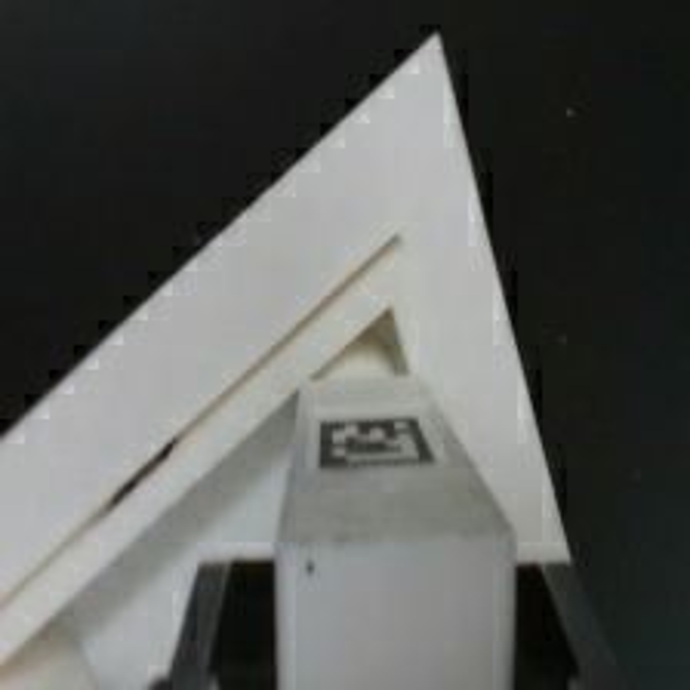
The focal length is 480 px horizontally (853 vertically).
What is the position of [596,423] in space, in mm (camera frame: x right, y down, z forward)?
(83, 16, 165)

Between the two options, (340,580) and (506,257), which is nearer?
(340,580)

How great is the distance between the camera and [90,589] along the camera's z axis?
0.518 ft

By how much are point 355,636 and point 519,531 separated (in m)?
0.09

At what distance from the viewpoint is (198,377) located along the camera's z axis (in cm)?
12.5

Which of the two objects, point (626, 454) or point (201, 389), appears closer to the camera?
point (201, 389)

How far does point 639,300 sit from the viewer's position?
0.529 feet

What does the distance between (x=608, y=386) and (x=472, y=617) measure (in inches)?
4.83

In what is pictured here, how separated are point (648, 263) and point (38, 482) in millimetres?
185

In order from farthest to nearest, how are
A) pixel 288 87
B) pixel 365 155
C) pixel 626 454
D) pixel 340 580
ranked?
1. pixel 626 454
2. pixel 288 87
3. pixel 365 155
4. pixel 340 580

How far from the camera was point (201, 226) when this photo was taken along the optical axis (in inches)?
5.89

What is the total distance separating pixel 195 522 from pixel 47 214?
2.71 inches

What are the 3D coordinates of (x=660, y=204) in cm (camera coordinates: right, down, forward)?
(10.1, -2.5, 15.8)

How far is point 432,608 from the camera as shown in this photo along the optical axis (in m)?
0.06

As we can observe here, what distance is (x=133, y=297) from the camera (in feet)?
0.49

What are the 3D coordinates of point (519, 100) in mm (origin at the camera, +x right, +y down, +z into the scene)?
(52, -42, 151)

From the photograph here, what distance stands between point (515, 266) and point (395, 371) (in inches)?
1.94

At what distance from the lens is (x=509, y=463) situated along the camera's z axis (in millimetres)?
134

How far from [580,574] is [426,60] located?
0.12 m

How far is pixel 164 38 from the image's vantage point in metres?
0.14

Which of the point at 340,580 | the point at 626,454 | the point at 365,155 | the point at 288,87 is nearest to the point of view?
the point at 340,580

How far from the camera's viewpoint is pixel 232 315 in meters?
0.12

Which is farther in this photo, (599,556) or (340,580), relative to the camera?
(599,556)
